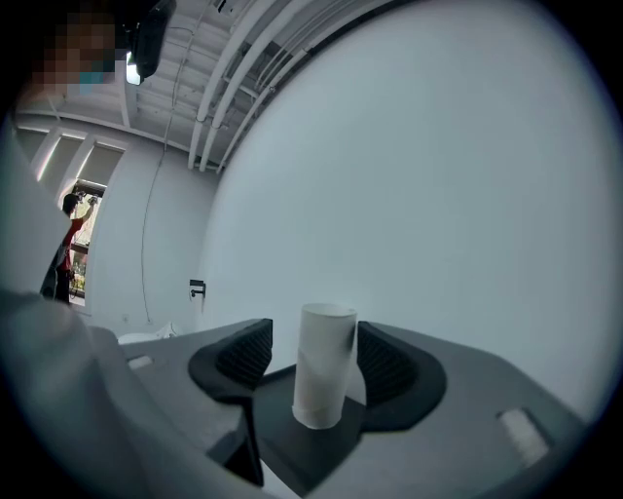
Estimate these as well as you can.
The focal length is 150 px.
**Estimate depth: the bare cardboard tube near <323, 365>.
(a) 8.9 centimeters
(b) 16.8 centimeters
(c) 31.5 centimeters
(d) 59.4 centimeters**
a

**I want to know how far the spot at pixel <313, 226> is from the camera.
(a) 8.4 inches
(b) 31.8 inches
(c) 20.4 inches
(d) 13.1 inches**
a

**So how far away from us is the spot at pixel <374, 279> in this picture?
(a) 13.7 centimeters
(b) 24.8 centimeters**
a

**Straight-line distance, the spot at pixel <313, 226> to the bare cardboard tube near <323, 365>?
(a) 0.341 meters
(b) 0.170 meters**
b

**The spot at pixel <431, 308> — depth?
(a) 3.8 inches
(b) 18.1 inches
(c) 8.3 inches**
a

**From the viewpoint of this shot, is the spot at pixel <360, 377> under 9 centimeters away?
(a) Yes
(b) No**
b

